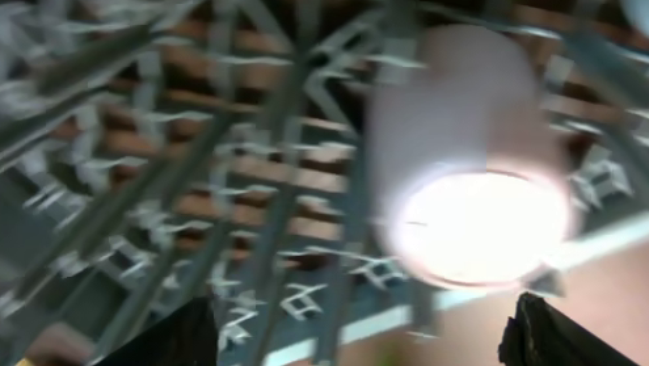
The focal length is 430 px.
The spot at pixel (175, 29) or the spot at pixel (383, 108): which one is farther away from the camera?
spot at pixel (175, 29)
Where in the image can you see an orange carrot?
orange carrot not visible
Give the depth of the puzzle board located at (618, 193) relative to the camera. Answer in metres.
puzzle board not found
At what distance from the camera does the spot at pixel (182, 118) appear? Answer in metres.
0.236
